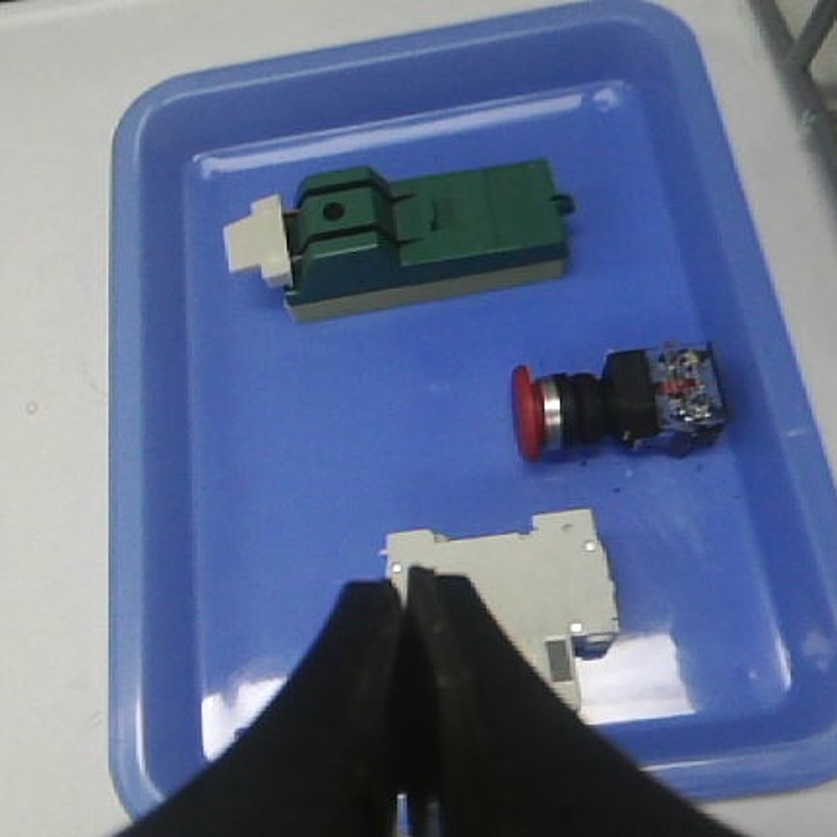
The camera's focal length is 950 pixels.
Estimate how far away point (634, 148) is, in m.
0.424
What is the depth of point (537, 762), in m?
0.075
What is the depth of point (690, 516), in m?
0.360
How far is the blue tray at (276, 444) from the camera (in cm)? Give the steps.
True span: about 26.3 cm
Opposite edges: (113, 414), (805, 395)
Span in pixels = sqrt((805 - 113)^2 + (414 - 395)^2) = 692 px
Distance = focal length * true span / span in pixels = 950 * 26.3 / 692 = 36.1 cm
